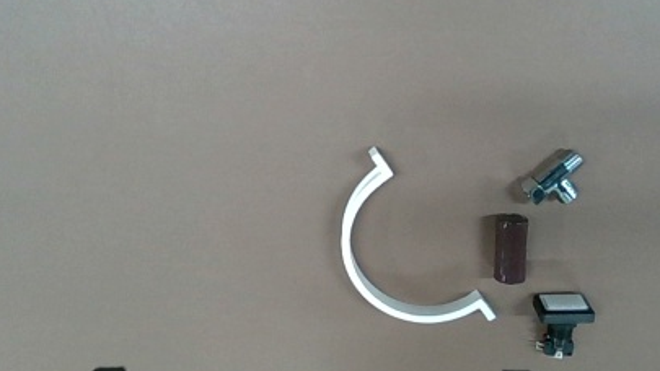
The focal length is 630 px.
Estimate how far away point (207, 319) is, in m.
0.622
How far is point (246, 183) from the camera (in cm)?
59.2
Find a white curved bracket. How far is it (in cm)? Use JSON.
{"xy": [473, 303], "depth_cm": 60.0}
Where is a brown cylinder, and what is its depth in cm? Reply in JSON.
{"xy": [514, 226], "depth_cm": 57.7}
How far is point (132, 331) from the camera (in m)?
0.624
